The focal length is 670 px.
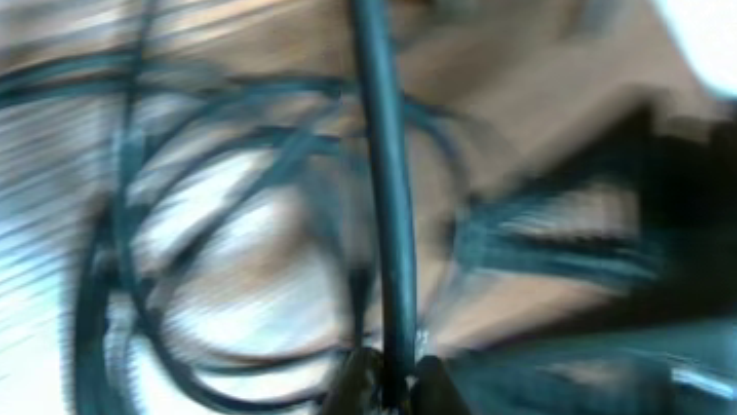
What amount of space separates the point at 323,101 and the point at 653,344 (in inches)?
4.48

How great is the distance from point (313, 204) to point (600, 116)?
0.485 ft

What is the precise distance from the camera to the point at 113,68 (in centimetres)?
16.2

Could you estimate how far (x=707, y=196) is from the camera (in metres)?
0.161

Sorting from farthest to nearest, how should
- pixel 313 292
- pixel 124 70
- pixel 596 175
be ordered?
pixel 313 292
pixel 596 175
pixel 124 70

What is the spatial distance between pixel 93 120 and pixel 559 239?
0.136 meters

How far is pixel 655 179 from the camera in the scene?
0.601 feet

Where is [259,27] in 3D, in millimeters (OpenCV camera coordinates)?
(-29, -49, 178)

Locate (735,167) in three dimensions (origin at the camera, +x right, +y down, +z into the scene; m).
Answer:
(0.090, -0.010, 0.157)

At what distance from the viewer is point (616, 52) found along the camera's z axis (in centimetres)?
27.8

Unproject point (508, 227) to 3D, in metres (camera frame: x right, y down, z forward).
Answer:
(0.043, 0.006, 0.203)

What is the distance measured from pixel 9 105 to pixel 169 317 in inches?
3.08

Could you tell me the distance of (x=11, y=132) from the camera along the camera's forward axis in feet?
0.508

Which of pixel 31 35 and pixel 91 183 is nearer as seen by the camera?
pixel 31 35

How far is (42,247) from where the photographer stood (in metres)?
0.172

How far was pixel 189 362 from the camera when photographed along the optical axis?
0.215m

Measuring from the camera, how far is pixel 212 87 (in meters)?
0.178

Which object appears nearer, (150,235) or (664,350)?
(664,350)

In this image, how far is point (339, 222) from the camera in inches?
8.92

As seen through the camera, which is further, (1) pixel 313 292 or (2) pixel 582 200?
(1) pixel 313 292

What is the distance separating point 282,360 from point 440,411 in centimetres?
17.0

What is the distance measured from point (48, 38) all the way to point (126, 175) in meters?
0.040

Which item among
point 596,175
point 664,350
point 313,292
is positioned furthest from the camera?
point 313,292
